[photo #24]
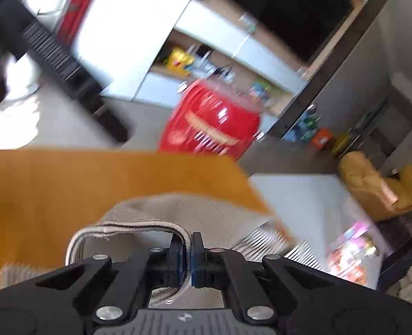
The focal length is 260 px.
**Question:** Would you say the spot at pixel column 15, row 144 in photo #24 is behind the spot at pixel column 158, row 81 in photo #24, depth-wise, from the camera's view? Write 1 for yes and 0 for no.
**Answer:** 0

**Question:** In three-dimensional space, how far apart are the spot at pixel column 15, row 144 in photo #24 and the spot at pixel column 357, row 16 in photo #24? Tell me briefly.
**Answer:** Roughly 3.162 metres in a straight line.

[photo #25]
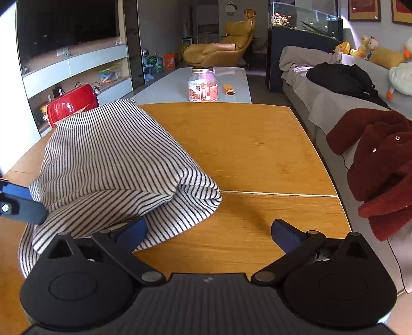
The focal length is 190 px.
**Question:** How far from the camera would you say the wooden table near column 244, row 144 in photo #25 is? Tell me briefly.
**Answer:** Depth: 0.261 metres.

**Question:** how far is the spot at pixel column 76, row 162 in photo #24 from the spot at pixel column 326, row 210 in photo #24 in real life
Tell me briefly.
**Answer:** About 0.991 metres, straight-line.

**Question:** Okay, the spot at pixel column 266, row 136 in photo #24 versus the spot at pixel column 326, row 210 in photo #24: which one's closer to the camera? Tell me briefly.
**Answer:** The spot at pixel column 326, row 210 in photo #24.

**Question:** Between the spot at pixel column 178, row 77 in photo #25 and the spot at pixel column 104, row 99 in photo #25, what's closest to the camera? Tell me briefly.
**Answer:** The nearer one is the spot at pixel column 178, row 77 in photo #25.

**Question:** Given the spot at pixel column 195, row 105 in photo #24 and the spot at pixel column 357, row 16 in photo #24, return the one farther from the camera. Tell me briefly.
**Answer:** The farther one is the spot at pixel column 357, row 16 in photo #24.

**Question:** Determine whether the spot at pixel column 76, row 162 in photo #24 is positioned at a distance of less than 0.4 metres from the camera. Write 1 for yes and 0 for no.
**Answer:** 1

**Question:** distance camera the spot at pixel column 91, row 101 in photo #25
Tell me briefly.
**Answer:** Depth: 0.661 metres.

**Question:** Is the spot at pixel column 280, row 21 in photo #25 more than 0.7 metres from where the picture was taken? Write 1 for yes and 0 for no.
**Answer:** 1

